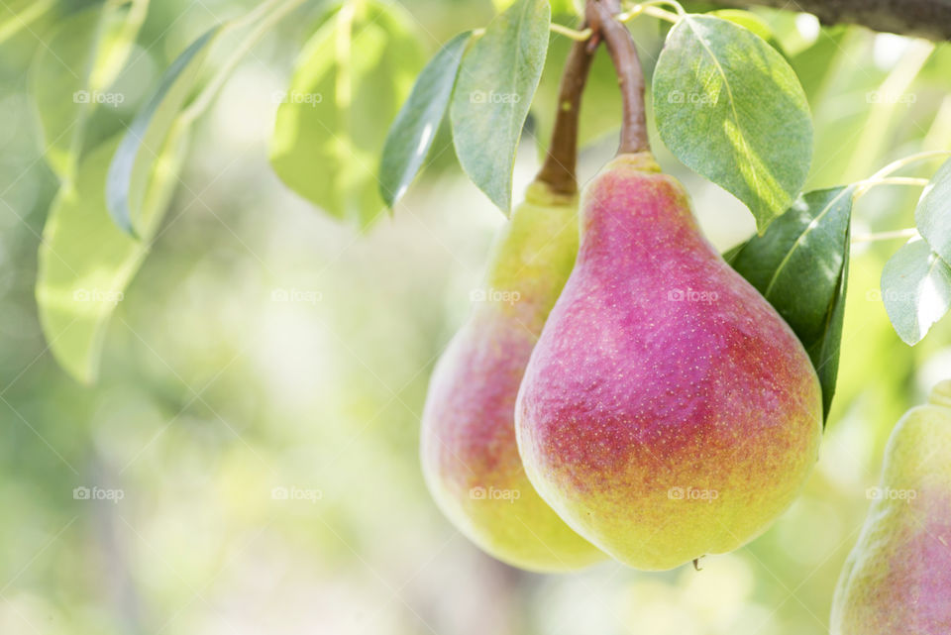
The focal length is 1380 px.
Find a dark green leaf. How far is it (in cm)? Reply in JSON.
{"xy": [805, 273], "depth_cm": 31.1}
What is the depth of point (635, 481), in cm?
27.4
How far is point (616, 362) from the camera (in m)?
0.277
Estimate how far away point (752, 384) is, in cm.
27.6
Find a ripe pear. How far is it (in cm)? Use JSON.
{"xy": [664, 386], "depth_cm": 27.4}
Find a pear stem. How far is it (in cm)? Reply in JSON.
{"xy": [567, 123], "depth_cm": 34.6}
